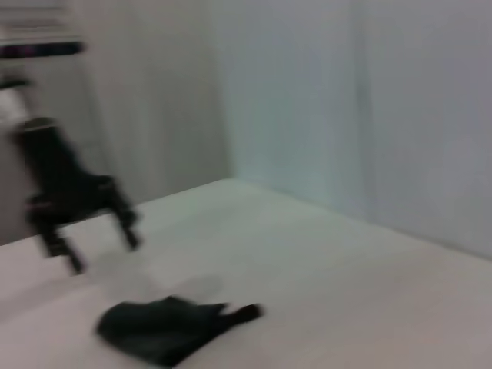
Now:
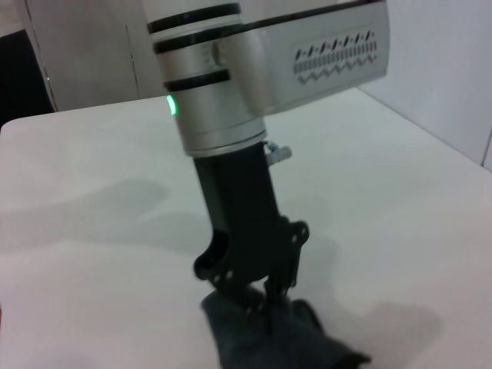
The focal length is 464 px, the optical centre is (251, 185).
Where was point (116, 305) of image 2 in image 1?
out of view
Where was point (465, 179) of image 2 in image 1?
[347, 232]
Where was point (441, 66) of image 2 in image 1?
[306, 153]
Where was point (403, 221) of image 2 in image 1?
[309, 272]
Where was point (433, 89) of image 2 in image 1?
[305, 172]
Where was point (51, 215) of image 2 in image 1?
out of view
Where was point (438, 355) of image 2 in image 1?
[360, 357]
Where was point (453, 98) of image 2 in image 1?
[321, 174]
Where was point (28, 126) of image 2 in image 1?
out of view
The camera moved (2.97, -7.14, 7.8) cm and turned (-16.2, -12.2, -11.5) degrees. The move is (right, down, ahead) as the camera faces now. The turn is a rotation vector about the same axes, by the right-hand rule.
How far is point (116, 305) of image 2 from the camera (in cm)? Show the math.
Match in image 1: out of view, so can't triangulate
Estimated depth ≈ 42.3 cm
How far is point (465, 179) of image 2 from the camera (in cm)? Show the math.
Match in image 1: (347, 232)
Lens distortion: small
Corrected for the turn = (347, 232) rotated by (16.2, 12.2, 11.5) degrees = (459, 129)
Shift in y = 129 - 179 = -50 px
Pixels from centre = 129 - 185 = -56 px
Depth = (focal length * move down - pixels from centre * move ahead) / shift = (464 * (-7.14) - (-56) * 7.8) / (-50) = (-3312.96 - (-436.8)) / (-50) = -2876.16 / (-50) = 57.5 cm
